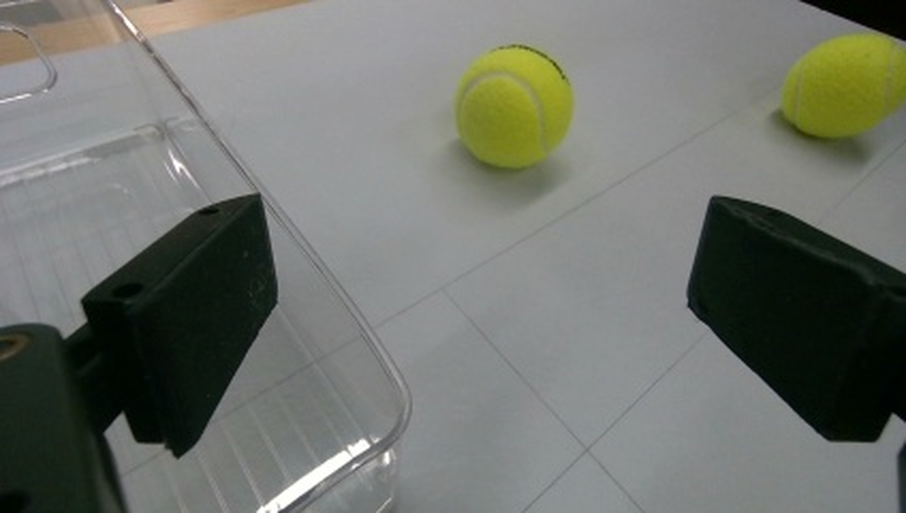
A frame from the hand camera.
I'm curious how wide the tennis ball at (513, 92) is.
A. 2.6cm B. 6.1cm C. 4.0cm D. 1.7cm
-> B
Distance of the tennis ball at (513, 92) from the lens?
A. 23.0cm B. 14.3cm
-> A
